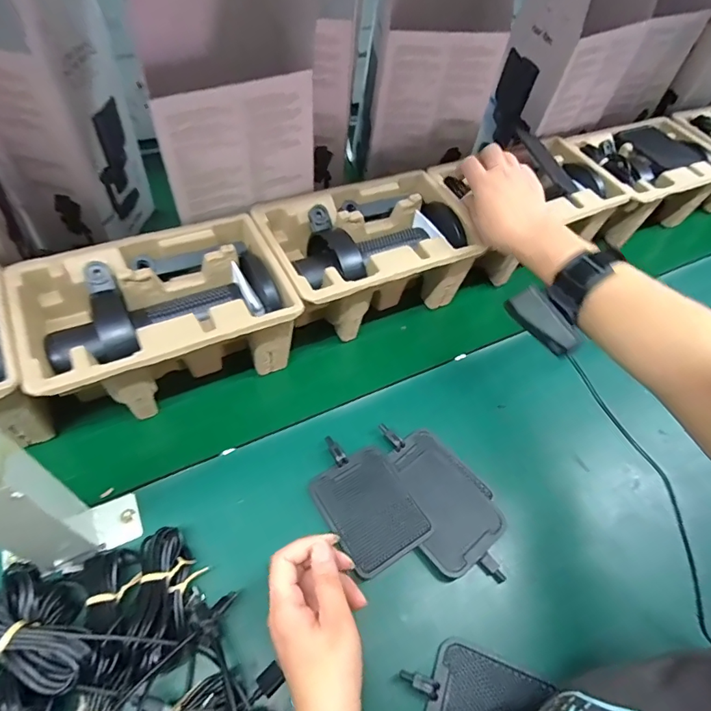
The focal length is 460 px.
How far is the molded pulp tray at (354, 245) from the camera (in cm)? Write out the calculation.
Opposite edges: (289, 278), (466, 212)
True size ≈ 21.8 cm
Size in pixels = √((466 − 289)² + (278 − 212)²) = 189 px
Distance = focal length × true size ÷ size in pixels = 460 × 21.8 ÷ 189 = 53.1 cm
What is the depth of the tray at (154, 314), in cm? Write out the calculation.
Opposite edges: (18, 362), (300, 297)
True size ≈ 28.2 cm
Size in pixels = √((300 − 18)² + (362 − 297)²) = 289 px
Distance = focal length × true size ÷ size in pixels = 460 × 28.2 ÷ 289 = 44.9 cm
